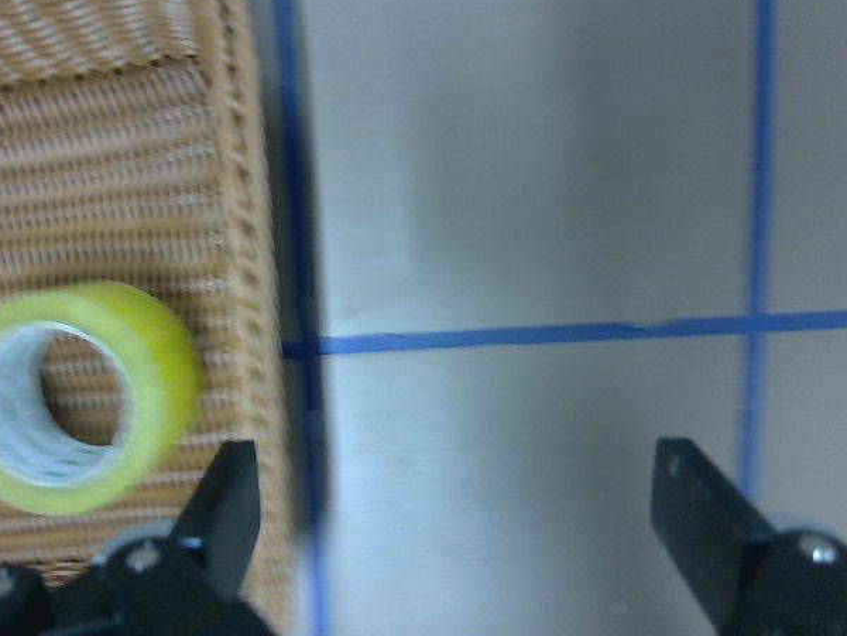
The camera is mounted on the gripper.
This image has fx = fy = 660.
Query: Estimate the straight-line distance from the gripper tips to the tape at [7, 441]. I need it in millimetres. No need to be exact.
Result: I'd put it at 279 millimeters.
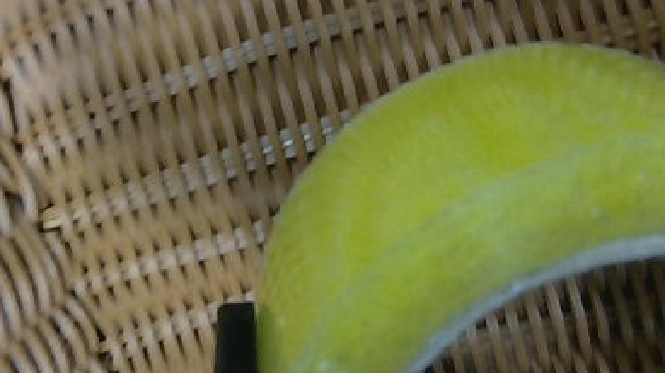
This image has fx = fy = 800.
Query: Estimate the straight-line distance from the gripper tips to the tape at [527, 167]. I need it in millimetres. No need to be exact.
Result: I'd put it at 73 millimeters.
